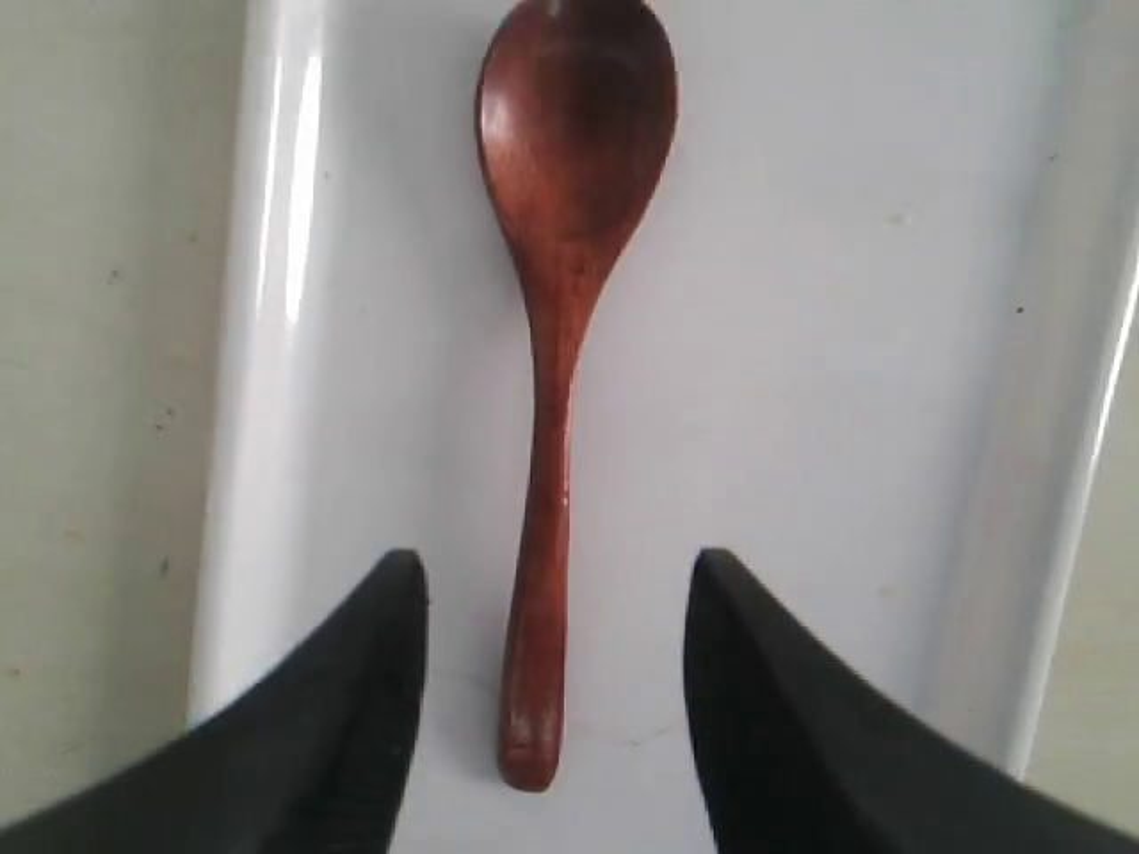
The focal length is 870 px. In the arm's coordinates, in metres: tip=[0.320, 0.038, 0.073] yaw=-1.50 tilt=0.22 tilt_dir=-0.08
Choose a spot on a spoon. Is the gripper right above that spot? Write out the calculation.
Spoon: pixel (575, 102)
Where the gripper would land: (546, 482)
Gap right in the picture ~ 0.004 m
Gap up in the picture ~ 0.081 m
Picture right, in the arm's axes = (cos(yaw), sin(yaw)) = (cos(-1.50), sin(-1.50)) = (0.071, -0.997)
Picture up, in the arm's axes = (-sin(yaw), cos(yaw)) = (0.997, 0.071)
Move = gap right * picture right + gap up * picture up = 0.004 * (0.071, -0.997) + 0.081 * (0.997, 0.071) = (0.081, 0.002) m
New position = tip + move = (0.320, 0.038) + (0.081, 0.002) = (0.401, 0.040) m
Length of the move = sqrt(0.081**2 + 0.002**2) = 0.081 m
Lined up (within 0.02 m)? 0.081 >= 0.02, so no
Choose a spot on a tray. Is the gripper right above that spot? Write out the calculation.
Tray: pixel (864, 319)
Where the gripper would land: (546, 482)
Gap right in the picture ~ 0.073 m
Gap up in the picture ~ 0.037 m
Picture right, in the arm's axes = (cos(yaw), sin(yaw)) = (cos(-1.50), sin(-1.50)) = (0.071, -0.997)
Picture up, in the arm's axes = (-sin(yaw), cos(yaw)) = (0.997, 0.071)
Move = gap right * picture right + gap up * picture up = 0.073 * (0.071, -0.997) + 0.037 * (0.997, 0.071) = (0.042, -0.070) m
New position = tip + move = (0.320, 0.038) + (0.042, -0.070) = (0.362, -0.032) m
Length of the move = sqrt(0.042**2 + (-0.070)**2) = 0.082 m
Lined up (within 0.02 m)? 0.082 >= 0.02, so no
